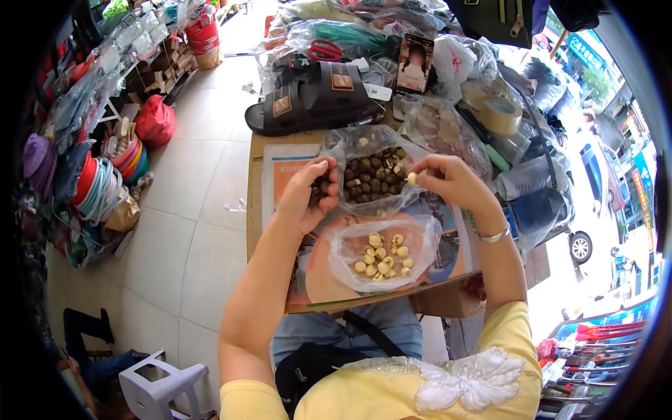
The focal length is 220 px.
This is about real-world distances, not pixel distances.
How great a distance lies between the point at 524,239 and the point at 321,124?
519 mm

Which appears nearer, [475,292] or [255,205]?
[255,205]

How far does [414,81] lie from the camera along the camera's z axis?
415mm

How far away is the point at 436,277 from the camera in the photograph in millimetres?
322

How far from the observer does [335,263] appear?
0.280 meters

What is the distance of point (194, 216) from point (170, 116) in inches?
36.61

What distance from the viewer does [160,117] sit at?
1058mm

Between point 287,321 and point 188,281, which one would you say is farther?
point 188,281

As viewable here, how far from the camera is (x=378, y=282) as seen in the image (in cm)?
28.7

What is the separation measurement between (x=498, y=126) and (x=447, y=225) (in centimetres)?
27.7

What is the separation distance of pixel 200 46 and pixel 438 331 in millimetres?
3014

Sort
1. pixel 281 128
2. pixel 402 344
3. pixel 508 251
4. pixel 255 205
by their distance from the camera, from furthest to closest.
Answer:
pixel 402 344 → pixel 281 128 → pixel 255 205 → pixel 508 251

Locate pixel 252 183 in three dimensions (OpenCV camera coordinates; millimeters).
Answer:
(-162, -36, 367)

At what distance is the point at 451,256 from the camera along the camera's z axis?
1.101 ft

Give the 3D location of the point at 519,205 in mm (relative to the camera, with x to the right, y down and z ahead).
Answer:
(424, 4, 382)

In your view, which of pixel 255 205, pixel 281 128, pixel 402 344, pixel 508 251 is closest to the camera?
pixel 508 251

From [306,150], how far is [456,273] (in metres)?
0.354

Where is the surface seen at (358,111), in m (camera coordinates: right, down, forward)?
(0.034, -0.184, 0.401)

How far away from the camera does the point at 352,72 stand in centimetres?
35.5

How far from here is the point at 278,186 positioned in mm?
360

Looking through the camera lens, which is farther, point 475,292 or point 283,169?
point 475,292

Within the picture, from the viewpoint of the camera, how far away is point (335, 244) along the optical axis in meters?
0.286

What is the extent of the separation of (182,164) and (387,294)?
1.561 metres
